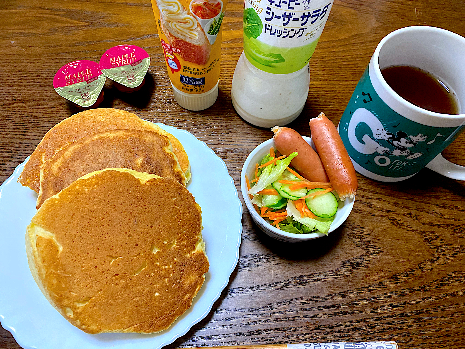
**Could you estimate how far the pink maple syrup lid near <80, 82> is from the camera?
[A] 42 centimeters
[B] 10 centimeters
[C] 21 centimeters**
A

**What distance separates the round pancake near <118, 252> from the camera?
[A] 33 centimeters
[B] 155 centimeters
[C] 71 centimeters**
A

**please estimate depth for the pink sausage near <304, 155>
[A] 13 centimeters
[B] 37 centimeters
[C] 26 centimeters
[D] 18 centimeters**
B

